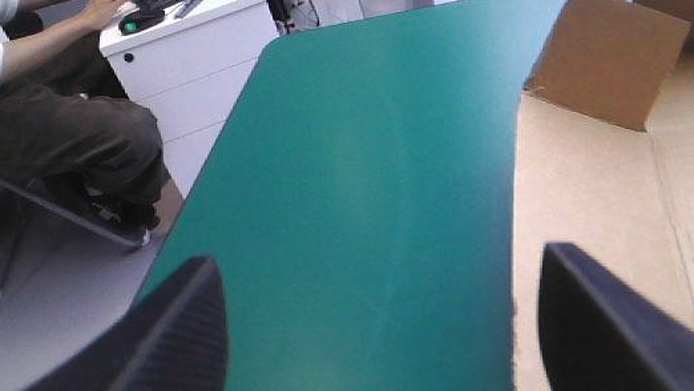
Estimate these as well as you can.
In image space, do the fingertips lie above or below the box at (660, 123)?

Below.

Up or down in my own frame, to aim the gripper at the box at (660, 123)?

Down.

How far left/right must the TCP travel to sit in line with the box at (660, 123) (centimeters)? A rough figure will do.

Right 21 cm.

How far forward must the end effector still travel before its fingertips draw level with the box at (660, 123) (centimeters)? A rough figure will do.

35 cm.

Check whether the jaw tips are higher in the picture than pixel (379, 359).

Yes.

